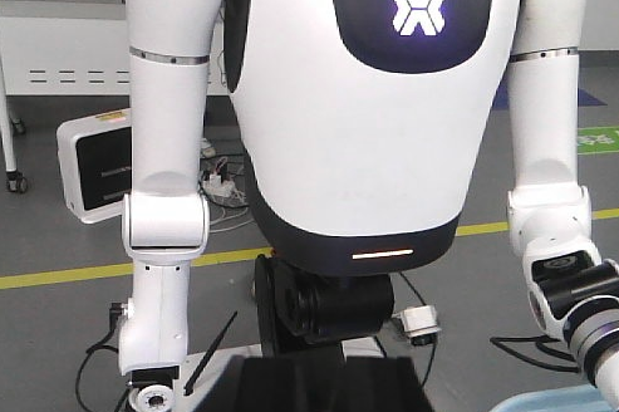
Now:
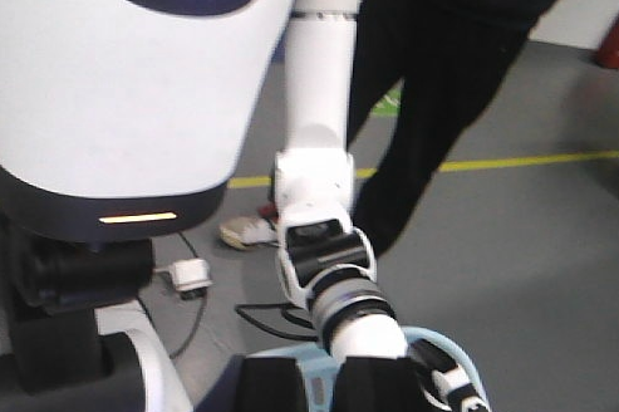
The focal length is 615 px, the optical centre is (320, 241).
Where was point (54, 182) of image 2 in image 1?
[314, 224]
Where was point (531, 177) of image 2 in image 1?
out of view
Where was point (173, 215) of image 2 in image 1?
[411, 251]
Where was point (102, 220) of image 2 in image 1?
[351, 256]
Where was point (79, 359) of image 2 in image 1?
[329, 389]
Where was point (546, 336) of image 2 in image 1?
out of view
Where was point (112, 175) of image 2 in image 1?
[359, 216]
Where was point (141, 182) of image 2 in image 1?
[382, 221]
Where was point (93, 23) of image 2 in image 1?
[344, 90]
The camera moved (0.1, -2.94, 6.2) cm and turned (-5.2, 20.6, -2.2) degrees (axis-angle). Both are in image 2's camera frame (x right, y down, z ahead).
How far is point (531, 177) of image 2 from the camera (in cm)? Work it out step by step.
Match in image 1: out of view, so can't triangulate
Depth by eye: about 326.7 cm
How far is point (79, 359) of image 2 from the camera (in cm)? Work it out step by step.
Match in image 1: (329, 389)
Lens distortion: small
With the camera's turn undone = (329, 389) rotated by (5.2, -20.6, 2.2) degrees = (96, 334)
Disparity in y = 334 - 359 = -25 px
Pixels from centre = 334 - 241 = 93 px
Depth = (focal length * move down - pixels from centre * move ahead) / disparity = (615 * (-2.94) - 93 * 6.2) / (-25) = (-1808.1 - 576.6) / (-25) = -2384.7 / (-25) = 95.4 cm
